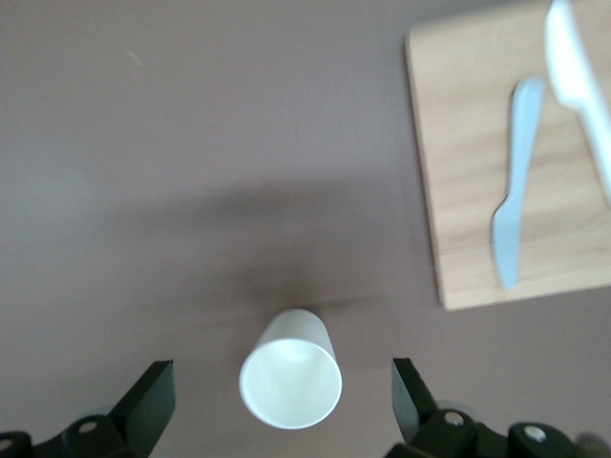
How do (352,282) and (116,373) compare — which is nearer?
(352,282)

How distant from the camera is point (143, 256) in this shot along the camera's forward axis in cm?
34.2

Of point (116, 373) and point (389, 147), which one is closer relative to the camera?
point (389, 147)

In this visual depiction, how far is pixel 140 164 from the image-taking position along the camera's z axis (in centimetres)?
32.7

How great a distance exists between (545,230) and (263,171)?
0.800 ft

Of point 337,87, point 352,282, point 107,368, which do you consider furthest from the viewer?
point 107,368

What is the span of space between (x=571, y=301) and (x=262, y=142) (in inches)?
12.33

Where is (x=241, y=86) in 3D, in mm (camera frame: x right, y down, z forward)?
(-56, -122, 311)

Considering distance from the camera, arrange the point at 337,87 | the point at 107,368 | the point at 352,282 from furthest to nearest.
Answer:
the point at 107,368
the point at 352,282
the point at 337,87

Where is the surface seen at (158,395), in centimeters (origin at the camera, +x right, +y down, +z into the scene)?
(-5.4, 6.0, 13.3)

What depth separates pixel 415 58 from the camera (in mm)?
289

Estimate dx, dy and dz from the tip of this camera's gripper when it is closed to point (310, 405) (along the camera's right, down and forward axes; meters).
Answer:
(0.013, 0.079, 0.127)

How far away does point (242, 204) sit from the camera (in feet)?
1.080

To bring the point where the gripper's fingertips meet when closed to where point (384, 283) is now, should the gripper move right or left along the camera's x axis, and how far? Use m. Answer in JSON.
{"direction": "right", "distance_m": 0.080}

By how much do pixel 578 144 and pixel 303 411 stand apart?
30.7 cm

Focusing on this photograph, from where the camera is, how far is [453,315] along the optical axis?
13.38 inches

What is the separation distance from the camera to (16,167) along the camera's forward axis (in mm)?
331

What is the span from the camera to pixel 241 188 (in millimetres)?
327

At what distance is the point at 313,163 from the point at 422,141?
92 millimetres

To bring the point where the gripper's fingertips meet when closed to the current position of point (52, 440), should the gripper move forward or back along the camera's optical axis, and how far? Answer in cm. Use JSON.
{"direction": "back", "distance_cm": 5.8}

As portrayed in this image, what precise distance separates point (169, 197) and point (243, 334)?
0.477 feet

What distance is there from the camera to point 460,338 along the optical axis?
1.127ft

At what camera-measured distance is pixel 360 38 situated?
0.300 m

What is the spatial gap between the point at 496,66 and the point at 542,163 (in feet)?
0.284

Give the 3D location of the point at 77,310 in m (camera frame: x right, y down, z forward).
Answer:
(-0.223, 0.078, 0.354)

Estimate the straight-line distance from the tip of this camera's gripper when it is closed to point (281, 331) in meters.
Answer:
0.122

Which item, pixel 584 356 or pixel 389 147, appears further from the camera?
pixel 584 356
